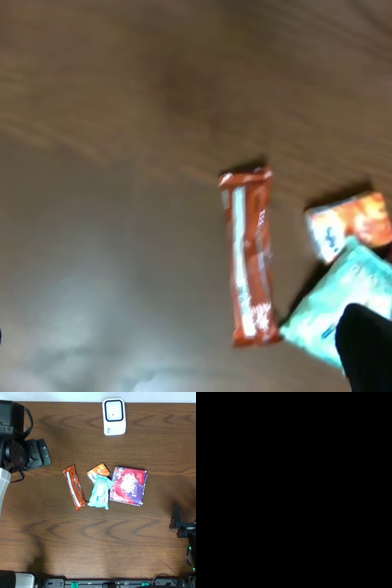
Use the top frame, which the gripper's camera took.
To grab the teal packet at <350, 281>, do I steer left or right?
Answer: For the teal packet at <350, 281>, it's right.
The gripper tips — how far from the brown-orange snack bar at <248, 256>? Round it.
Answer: 27 centimetres in a straight line.
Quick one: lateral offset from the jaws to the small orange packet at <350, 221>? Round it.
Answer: My estimate is 18 centimetres right.
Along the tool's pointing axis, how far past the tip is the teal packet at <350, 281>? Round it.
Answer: Close to 19 centimetres.
